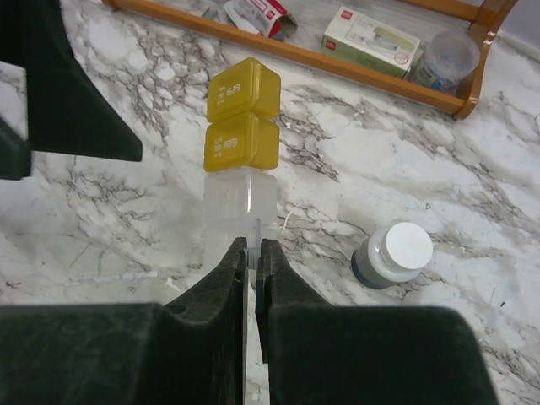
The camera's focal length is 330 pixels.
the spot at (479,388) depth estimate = 3.0 cm
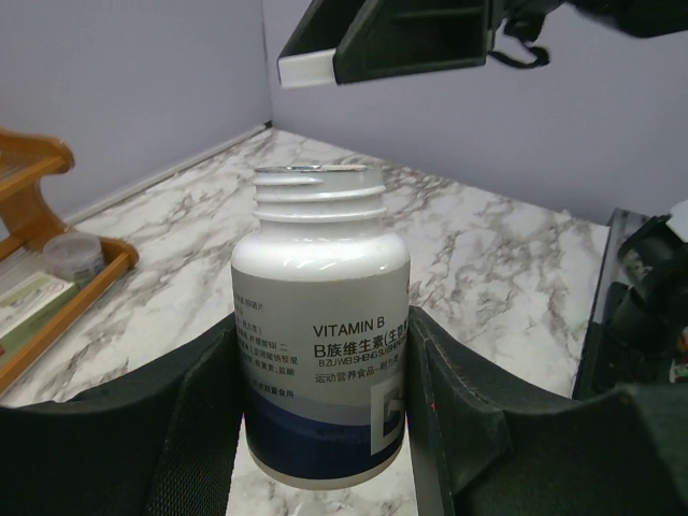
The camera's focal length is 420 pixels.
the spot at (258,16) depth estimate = 85.5 cm
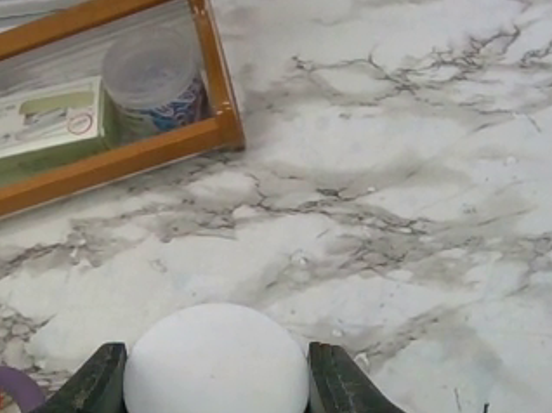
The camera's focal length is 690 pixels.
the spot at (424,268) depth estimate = 36.6 cm
